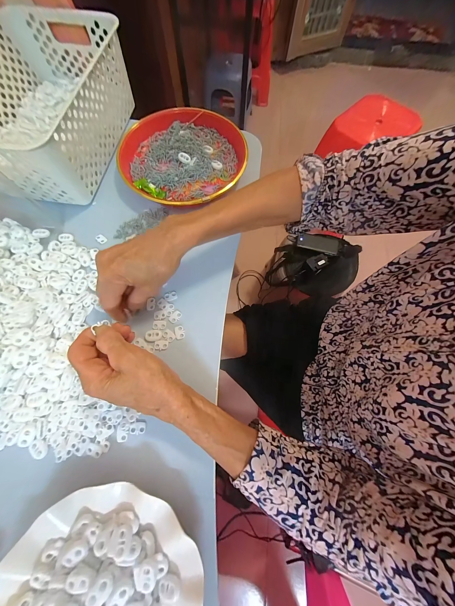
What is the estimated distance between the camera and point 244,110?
1679 mm

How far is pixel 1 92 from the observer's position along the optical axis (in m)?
0.36

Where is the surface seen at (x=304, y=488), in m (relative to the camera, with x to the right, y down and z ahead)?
(0.078, 0.186, 0.212)

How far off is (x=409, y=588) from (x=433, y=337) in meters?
0.19

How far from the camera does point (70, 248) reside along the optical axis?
324 millimetres

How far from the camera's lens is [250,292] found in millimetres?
1072

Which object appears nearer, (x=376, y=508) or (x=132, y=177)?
(x=376, y=508)

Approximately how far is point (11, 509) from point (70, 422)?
88 mm

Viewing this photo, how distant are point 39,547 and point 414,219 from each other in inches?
20.06

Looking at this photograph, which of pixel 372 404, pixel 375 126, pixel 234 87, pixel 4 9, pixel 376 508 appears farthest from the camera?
pixel 234 87

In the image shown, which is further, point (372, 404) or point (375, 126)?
point (375, 126)

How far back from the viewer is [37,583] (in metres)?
0.19

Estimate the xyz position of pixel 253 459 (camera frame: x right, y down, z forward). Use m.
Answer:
(0.027, 0.158, 0.213)

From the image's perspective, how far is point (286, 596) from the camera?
757mm

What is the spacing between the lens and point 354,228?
291 millimetres

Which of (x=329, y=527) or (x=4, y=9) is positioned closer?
(x=329, y=527)

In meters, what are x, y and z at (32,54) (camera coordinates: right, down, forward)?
(-0.367, -0.469, 0.398)

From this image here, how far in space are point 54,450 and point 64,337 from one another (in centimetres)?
12.8

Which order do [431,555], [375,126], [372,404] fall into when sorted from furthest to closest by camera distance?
1. [375,126]
2. [372,404]
3. [431,555]

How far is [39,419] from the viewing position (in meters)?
0.24

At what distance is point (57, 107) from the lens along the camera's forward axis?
1.296ft

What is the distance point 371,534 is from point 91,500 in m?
0.26

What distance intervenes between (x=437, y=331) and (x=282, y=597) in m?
1.17
